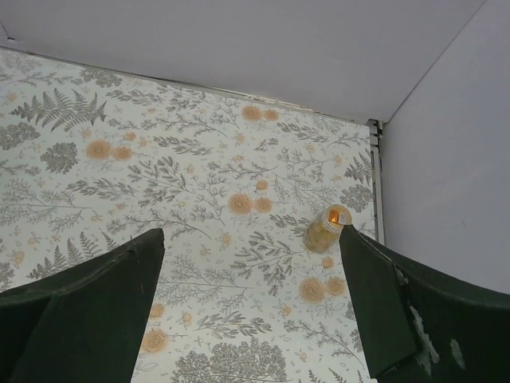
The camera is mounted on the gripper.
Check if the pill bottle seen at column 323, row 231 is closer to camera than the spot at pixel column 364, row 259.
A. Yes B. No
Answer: B
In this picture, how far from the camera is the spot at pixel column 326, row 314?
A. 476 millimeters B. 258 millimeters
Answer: A
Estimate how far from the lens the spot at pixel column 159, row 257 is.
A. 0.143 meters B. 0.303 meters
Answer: A
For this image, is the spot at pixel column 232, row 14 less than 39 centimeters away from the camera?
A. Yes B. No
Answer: B
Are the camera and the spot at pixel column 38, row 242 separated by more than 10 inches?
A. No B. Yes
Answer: B
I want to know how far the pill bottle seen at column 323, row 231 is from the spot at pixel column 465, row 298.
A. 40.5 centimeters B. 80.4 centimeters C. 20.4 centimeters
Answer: A
